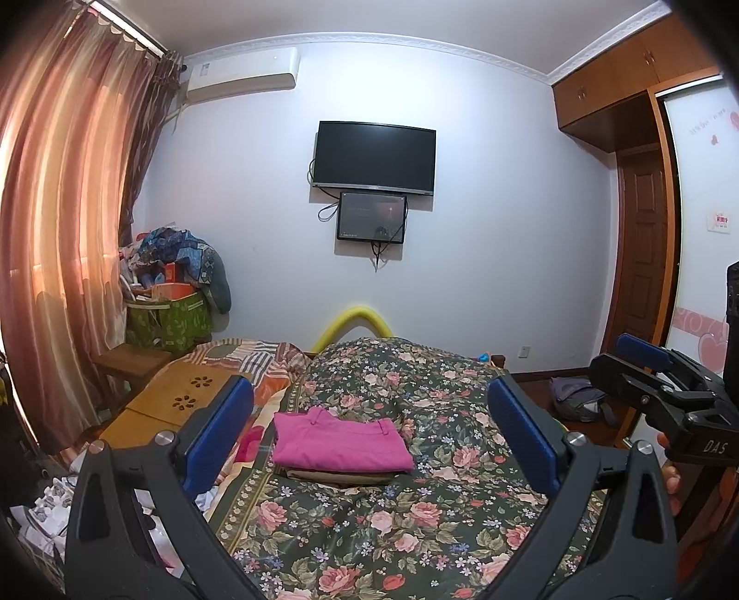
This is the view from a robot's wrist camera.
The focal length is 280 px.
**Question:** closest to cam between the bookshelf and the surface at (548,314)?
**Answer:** not found

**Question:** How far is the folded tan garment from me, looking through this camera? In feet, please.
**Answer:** 1.4 feet

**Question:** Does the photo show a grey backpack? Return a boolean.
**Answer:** true

